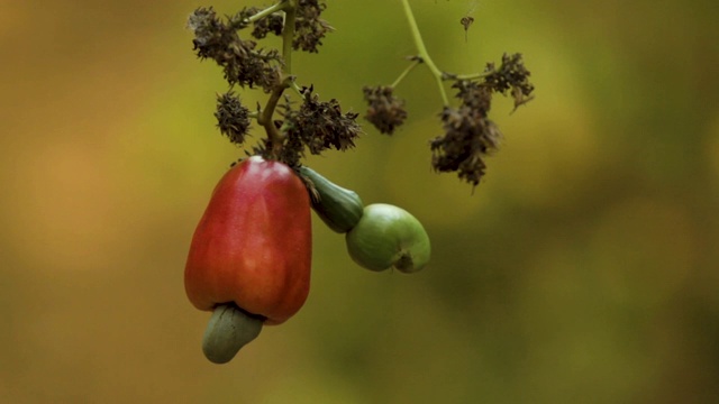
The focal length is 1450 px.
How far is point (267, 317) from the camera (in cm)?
61.8
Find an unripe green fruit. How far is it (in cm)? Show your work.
Location: (389, 240)
Edge pixels: (349, 231), (429, 249)
Apparent size = sqrt((429 - 349)**2 + (249 - 231)**2) = 82 px
Physical size ~ 3.6 cm
Distance = focal length * physical size / apparent size = 1450 * 3.6 / 82 = 63.7 cm
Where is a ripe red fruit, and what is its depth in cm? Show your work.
Location: (254, 244)
Edge pixels: (240, 306), (270, 161)
Apparent size = sqrt((270 - 240)**2 + (306 - 161)**2) = 148 px
Physical size ~ 6.3 cm
Distance = focal length * physical size / apparent size = 1450 * 6.3 / 148 = 61.7 cm
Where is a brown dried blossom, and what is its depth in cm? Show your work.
Location: (384, 109)
Edge pixels: (370, 86), (394, 128)
Apparent size = sqrt((394 - 370)**2 + (128 - 86)**2) = 48 px
Physical size ~ 1.8 cm
Distance = focal length * physical size / apparent size = 1450 * 1.8 / 48 = 54.4 cm
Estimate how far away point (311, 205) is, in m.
0.642
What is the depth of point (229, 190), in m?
0.616
